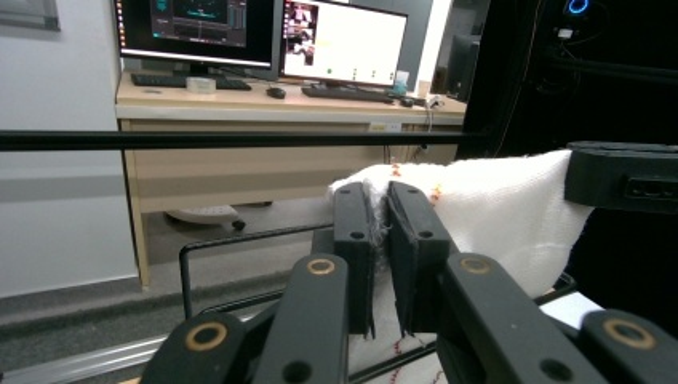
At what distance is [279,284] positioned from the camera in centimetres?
150.3

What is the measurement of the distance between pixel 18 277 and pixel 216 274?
64.1 cm

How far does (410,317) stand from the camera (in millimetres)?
79

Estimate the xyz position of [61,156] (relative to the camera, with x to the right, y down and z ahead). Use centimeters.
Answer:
(-84.2, -11.0, 104.2)

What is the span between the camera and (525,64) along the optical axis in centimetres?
128.7

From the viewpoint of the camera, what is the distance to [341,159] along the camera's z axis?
5.091 ft

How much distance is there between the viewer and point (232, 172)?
1.358 m

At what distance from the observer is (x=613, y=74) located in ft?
3.771

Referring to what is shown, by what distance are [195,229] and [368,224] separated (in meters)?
1.854

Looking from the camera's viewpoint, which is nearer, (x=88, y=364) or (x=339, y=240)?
(x=339, y=240)

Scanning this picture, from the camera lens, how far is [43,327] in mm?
1139

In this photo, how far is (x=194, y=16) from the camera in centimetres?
139.4

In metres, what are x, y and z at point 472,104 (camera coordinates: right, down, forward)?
(0.533, -0.351, 1.388)

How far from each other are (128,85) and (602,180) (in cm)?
139.7

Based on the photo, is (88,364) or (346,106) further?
(346,106)

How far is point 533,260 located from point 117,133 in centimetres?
93.1

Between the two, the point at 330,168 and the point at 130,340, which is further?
the point at 330,168
